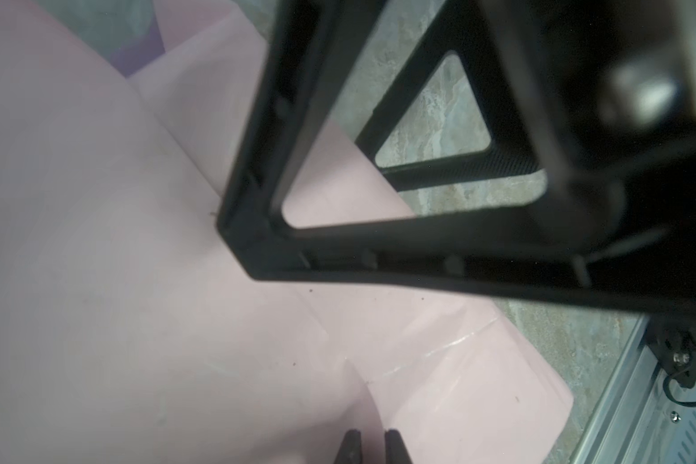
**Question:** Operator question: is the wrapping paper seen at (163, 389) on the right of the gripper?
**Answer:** no

